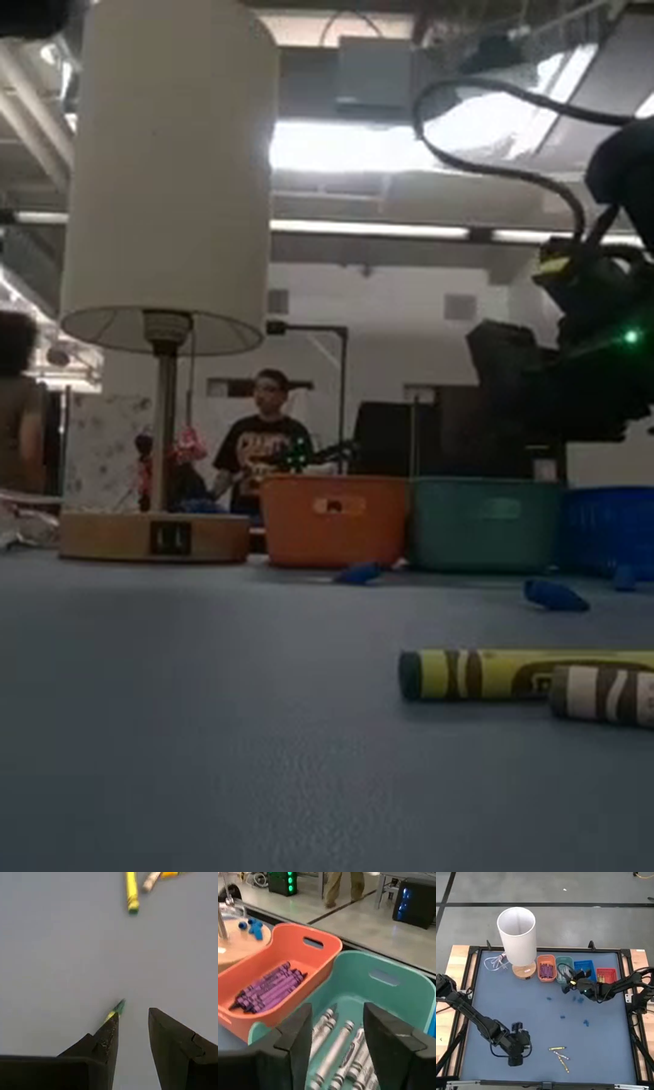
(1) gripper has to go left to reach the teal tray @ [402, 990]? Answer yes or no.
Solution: No
